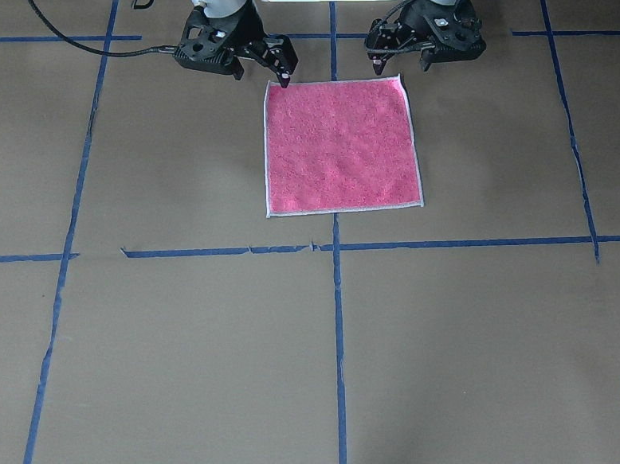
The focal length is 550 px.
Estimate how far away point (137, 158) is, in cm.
88.2
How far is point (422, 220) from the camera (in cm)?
85.8
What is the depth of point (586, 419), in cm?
74.6
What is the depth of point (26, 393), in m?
0.73
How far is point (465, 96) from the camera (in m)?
0.96
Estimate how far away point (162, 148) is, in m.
0.89
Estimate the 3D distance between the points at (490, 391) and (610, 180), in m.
0.40
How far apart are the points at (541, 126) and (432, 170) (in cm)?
21.3
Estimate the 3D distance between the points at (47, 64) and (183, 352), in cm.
56.0
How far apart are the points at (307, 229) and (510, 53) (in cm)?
49.2
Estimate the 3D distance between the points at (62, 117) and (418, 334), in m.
0.68
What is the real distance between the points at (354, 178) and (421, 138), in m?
0.14
